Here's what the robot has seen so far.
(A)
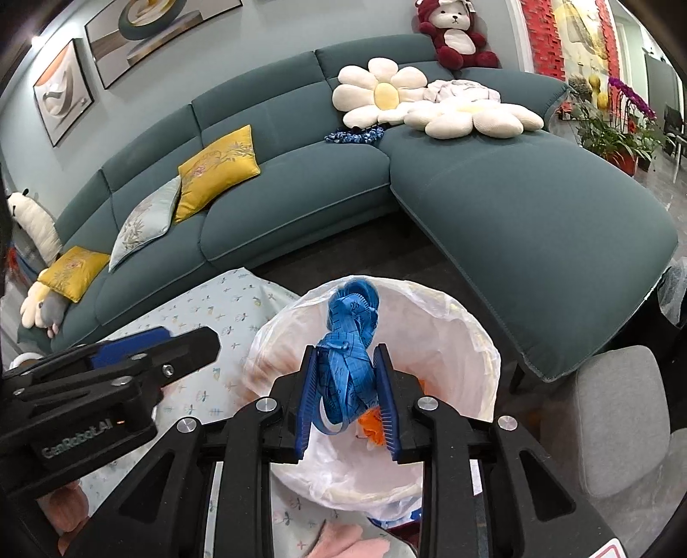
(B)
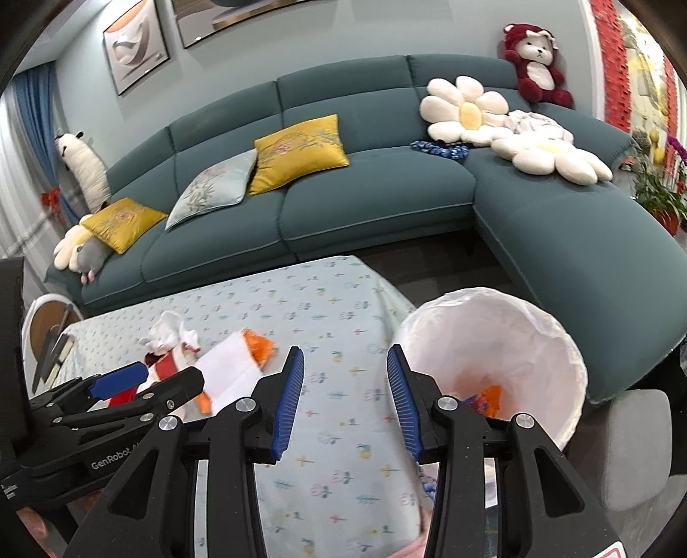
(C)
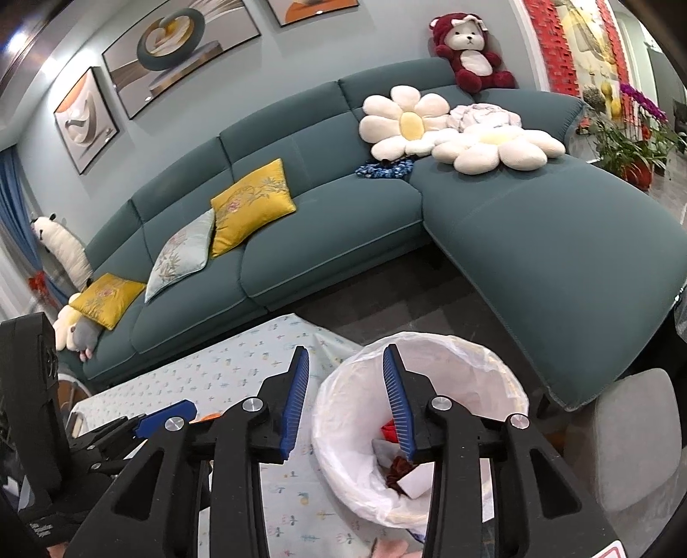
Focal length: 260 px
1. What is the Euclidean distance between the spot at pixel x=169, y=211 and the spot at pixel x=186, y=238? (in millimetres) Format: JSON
{"value_mm": 430}
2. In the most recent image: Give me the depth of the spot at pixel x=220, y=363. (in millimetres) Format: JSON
{"value_mm": 503}
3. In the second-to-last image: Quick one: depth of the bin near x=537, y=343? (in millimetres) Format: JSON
{"value_mm": 309}
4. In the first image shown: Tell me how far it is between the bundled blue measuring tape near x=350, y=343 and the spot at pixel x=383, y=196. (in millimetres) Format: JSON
{"value_mm": 811}
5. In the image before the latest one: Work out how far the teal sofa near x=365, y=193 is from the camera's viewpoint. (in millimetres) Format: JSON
{"value_mm": 833}
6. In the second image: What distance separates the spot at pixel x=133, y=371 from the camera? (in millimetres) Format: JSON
{"value_mm": 159}
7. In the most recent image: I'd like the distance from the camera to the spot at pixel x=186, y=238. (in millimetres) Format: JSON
{"value_mm": 1060}
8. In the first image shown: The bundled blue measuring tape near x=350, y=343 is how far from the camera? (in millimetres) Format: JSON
{"value_mm": 115}
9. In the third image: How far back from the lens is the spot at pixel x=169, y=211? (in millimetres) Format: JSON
{"value_mm": 1272}
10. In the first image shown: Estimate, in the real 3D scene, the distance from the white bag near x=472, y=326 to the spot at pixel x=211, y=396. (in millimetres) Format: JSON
{"value_mm": 326}
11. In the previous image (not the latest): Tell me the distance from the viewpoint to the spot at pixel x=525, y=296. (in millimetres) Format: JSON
{"value_mm": 570}
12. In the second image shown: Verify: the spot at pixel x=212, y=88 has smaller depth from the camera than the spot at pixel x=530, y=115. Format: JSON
{"value": false}
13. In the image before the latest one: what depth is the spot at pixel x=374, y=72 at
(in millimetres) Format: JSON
{"value_mm": 1043}
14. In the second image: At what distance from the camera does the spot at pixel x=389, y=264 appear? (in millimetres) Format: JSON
{"value_mm": 1137}
